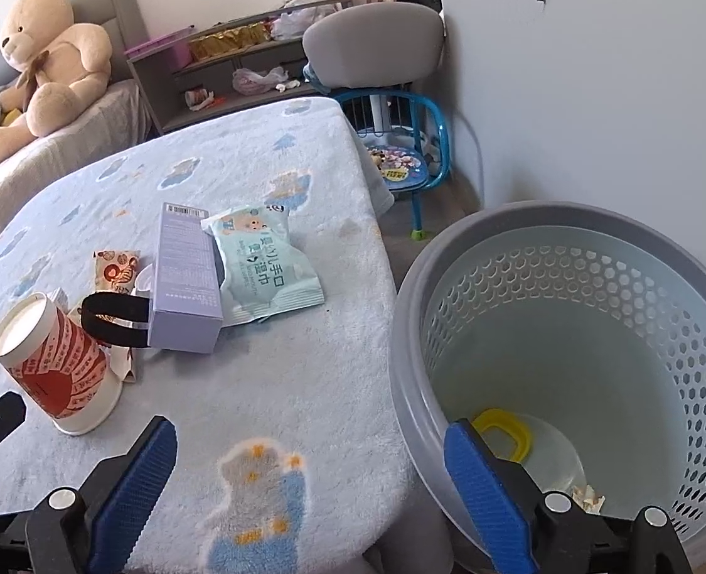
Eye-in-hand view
The direct distance between point (188,202) and the bin seen at (592,338) works out to 43.4 cm.
From the lens, point (176,101) is about 133.9 cm away.
A straight line from point (304,488) to point (591,102) would be 52.0 cm long.
The bin seen at (592,338) sits 30.3 cm from the camera.
The real-world distance between point (176,101) and point (31,77) is approximately 71.3 cm.
The distance between the lens and point (181,175) is 45.8 cm.
